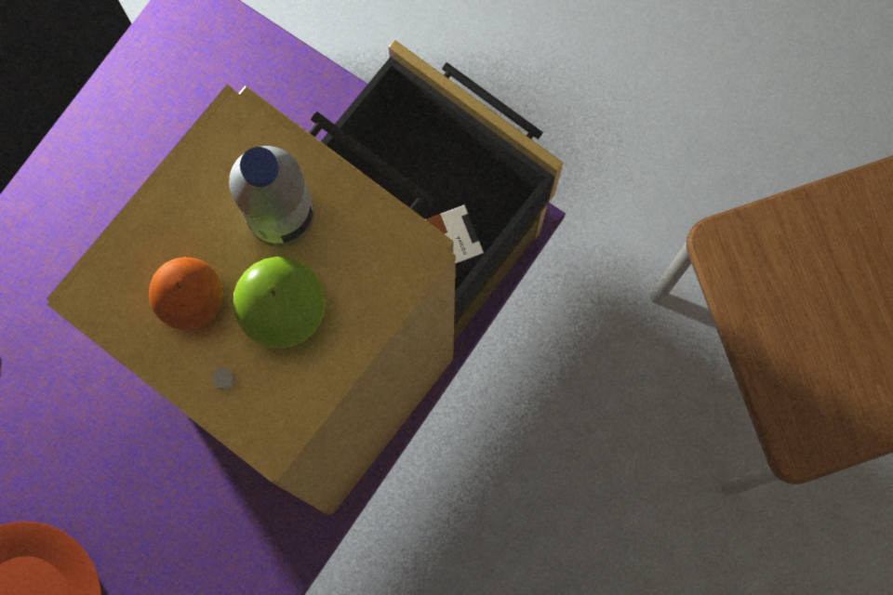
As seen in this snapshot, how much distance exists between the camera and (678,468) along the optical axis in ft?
8.649

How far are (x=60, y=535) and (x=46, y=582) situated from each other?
64 millimetres

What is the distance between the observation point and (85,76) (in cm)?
257.2

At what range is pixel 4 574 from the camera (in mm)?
1827

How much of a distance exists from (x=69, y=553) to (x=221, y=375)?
0.688 metres

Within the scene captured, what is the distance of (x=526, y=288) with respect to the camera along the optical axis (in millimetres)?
2703

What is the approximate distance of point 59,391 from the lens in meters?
1.877

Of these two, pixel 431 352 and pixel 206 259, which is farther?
pixel 431 352

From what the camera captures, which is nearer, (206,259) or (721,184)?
(206,259)

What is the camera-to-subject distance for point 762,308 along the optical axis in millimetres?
2227

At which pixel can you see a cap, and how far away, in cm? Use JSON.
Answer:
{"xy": [223, 378], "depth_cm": 125.1}

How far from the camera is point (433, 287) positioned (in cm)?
130.3

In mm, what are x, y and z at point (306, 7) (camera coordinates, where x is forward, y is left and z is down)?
(2815, 276, -571)

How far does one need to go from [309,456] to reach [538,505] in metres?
1.356

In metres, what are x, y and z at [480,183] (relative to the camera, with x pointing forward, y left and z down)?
(1.767, -0.042, -0.141)

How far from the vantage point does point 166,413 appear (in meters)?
1.872

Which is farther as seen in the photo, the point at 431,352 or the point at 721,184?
the point at 721,184

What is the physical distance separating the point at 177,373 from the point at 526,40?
168.4 cm
